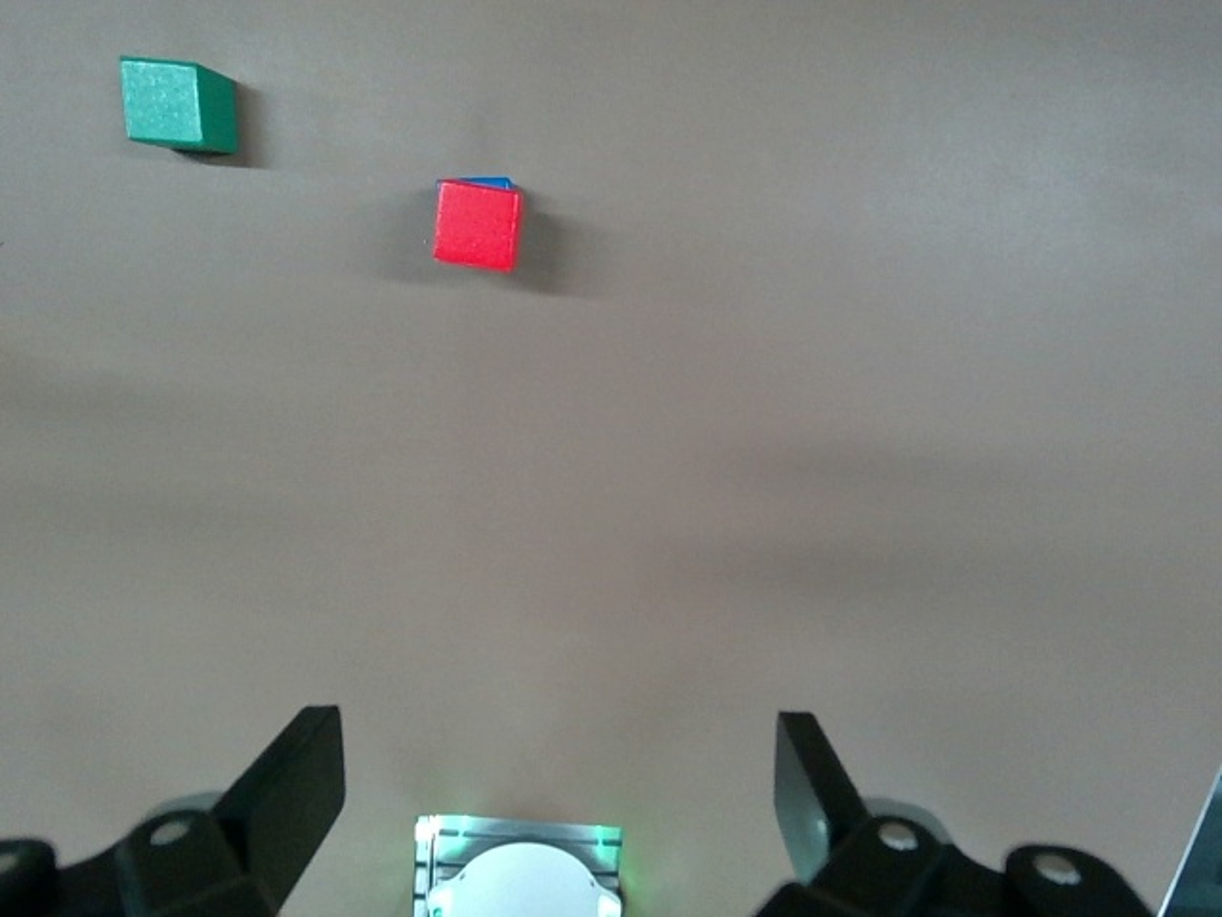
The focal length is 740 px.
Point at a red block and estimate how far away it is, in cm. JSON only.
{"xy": [476, 224], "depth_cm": 46.6}
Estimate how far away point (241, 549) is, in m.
0.611
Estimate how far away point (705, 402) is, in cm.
59.5
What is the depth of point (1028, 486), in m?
0.626
